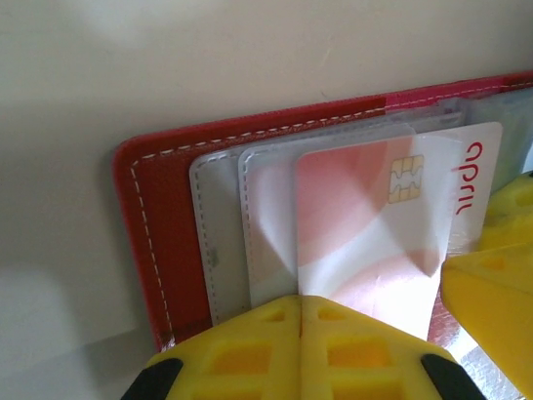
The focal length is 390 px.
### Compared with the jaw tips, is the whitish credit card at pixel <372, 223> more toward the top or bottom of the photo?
Top.

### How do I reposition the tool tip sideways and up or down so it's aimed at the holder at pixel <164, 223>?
Left: 26 millimeters and up: 32 millimeters.

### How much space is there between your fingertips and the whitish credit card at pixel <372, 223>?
~28 millimeters.

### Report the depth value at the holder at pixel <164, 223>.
~73 millimeters.

